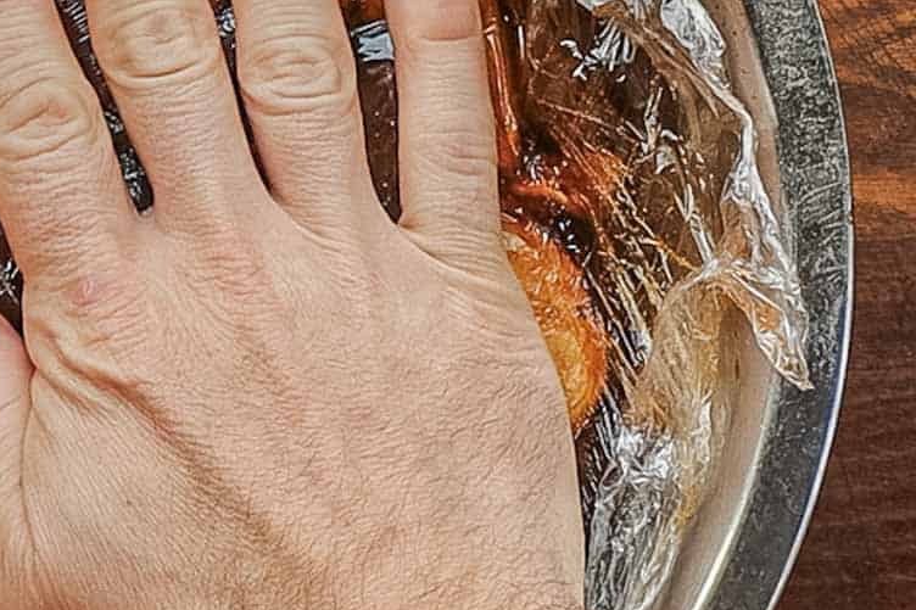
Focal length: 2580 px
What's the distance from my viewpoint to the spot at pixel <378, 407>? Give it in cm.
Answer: About 42.5 centimetres.
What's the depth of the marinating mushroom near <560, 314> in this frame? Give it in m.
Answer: About 0.451 metres.
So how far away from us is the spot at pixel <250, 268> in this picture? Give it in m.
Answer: About 0.429 metres.
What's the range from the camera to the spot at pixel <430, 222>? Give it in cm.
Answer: About 43.8 centimetres.
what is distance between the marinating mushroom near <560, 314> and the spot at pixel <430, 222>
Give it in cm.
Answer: About 3.1 centimetres.
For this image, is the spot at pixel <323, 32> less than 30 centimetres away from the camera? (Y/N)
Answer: N.
